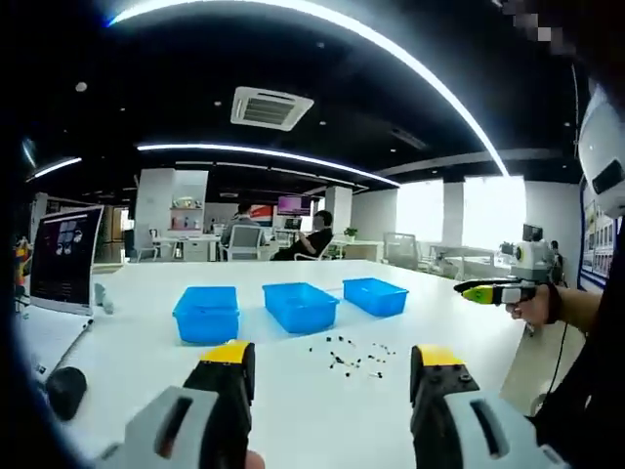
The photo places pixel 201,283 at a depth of 0.60 m.
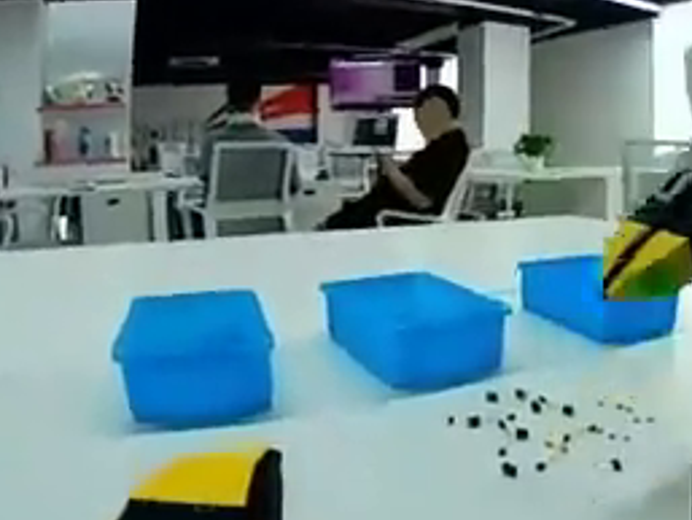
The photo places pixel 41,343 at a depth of 0.55 m.
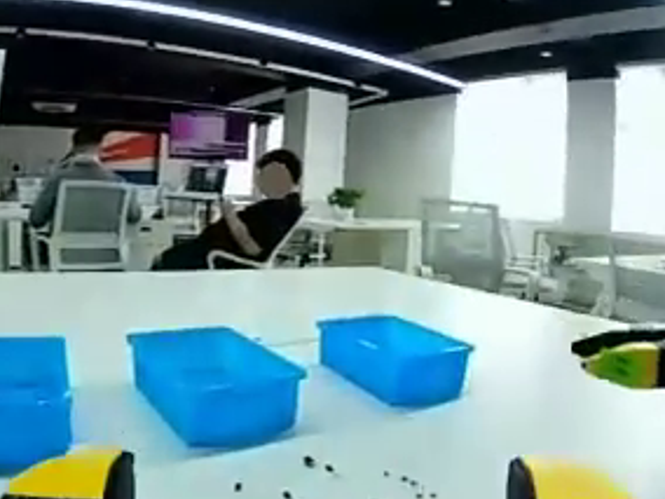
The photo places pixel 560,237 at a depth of 4.55 m.
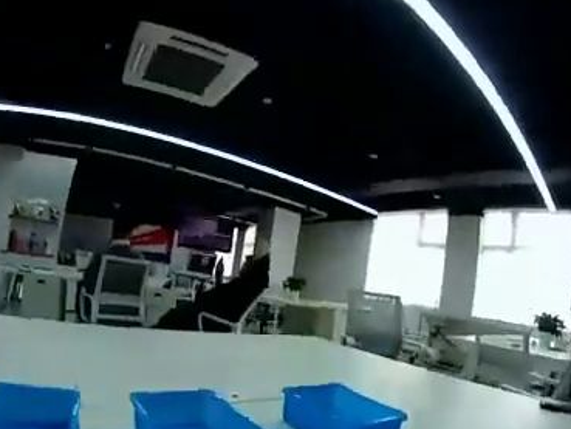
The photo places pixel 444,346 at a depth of 3.92 m.
